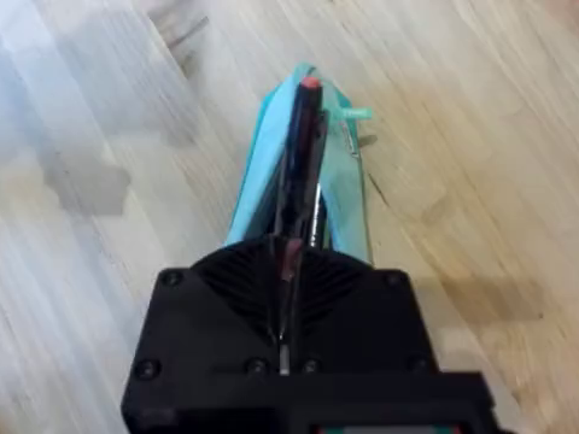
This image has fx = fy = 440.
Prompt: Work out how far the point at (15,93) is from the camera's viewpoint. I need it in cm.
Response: 41.2 cm.

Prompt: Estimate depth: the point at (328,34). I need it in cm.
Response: 38.6 cm.

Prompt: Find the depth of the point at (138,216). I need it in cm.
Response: 38.5 cm.

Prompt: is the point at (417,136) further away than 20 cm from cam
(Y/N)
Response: Y.

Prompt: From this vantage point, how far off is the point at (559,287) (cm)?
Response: 34.4 cm.

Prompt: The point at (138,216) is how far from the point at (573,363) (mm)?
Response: 366 mm.

